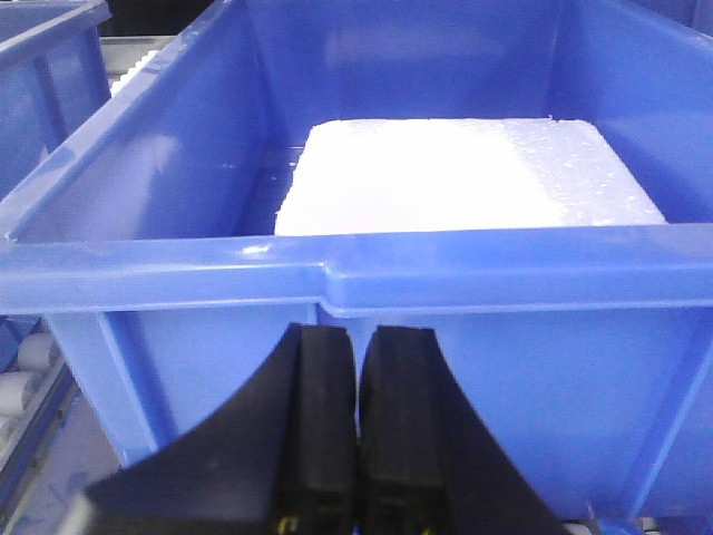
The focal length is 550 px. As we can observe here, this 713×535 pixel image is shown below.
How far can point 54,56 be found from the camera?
454 mm

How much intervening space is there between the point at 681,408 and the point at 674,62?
250mm

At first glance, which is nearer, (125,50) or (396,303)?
(396,303)

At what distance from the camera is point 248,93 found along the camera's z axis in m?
0.534

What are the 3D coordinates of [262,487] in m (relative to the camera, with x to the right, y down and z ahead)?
(-0.010, 0.030, 0.067)

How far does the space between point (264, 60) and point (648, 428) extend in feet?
1.602

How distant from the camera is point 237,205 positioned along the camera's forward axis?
47.3 cm

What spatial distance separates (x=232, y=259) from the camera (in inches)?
6.12

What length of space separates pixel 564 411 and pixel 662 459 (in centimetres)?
4.7

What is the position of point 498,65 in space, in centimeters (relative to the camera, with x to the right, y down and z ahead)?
(16.0, -18.4, 57.5)

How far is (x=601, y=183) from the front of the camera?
0.372m

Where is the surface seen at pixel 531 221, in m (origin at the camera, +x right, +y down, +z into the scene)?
(0.116, -0.013, 0.340)

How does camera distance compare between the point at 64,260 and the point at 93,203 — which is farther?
the point at 93,203

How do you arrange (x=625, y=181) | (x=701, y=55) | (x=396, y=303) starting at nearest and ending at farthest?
(x=396, y=303) → (x=701, y=55) → (x=625, y=181)

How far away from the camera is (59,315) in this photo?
18.0 cm

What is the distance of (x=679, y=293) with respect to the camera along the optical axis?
0.502 feet

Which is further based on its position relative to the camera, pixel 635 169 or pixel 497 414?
pixel 635 169

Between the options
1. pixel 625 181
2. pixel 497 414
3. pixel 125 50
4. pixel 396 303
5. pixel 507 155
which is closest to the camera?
pixel 396 303

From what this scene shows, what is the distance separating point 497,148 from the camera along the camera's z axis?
16.85 inches

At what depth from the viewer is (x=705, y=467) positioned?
0.779 ft

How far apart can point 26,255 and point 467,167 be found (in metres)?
0.310

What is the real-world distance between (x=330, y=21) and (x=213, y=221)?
27.2cm

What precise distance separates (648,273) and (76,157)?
203mm
